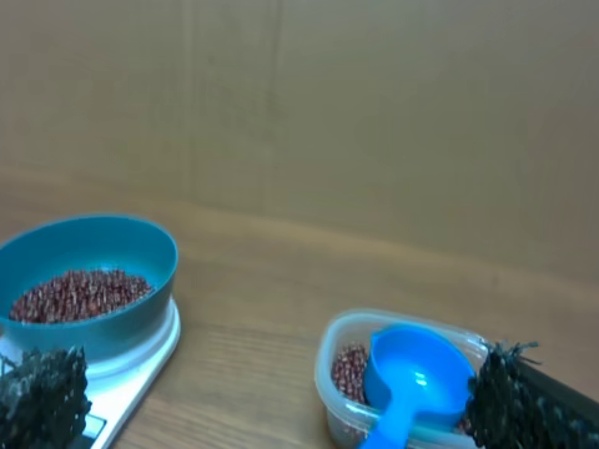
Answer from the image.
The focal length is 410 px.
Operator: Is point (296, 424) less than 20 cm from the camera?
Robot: no
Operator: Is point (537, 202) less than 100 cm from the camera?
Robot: yes
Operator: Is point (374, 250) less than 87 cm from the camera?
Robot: yes
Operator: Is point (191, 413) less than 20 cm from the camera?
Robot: no
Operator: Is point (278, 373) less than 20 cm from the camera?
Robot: no
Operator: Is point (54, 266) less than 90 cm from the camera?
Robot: yes
